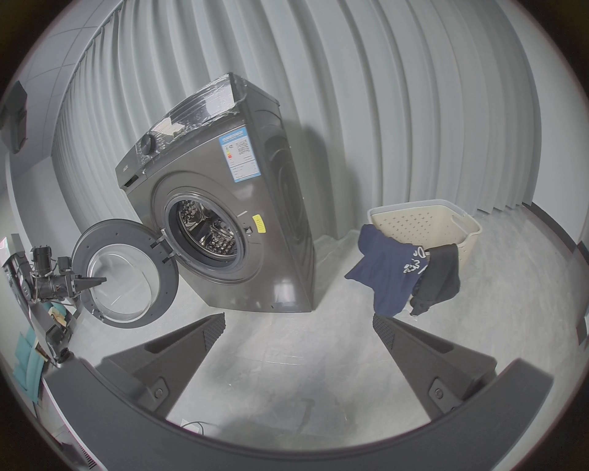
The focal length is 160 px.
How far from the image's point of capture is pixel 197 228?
2.427ft

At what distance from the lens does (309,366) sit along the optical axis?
0.48 metres

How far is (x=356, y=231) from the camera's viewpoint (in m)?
1.07

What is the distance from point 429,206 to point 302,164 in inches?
25.74

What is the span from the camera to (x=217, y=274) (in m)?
0.59

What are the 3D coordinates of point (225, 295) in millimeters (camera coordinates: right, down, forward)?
(-323, 280, 672)

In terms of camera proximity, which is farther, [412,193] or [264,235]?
[412,193]

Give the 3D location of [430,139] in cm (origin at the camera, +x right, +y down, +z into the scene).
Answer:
(72.6, -51.1, 61.4)

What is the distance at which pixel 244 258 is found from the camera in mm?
507

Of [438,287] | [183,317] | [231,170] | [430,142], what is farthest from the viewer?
[183,317]

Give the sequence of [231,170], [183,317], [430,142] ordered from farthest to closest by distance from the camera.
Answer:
[183,317], [430,142], [231,170]

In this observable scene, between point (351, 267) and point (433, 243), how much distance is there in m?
0.43

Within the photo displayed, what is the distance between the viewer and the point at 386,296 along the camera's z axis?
42.8 cm

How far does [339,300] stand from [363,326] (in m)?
0.16

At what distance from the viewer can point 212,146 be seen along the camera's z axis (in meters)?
0.31

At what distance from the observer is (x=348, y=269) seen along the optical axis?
32.39 inches

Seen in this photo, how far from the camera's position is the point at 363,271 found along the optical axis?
470 millimetres

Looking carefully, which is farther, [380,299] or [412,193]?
[412,193]

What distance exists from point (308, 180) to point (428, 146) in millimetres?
716

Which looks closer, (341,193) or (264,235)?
(264,235)

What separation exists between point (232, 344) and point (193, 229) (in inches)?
23.07

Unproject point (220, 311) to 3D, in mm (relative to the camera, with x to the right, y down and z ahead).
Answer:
(-411, 420, 773)

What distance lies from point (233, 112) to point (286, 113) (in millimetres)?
562
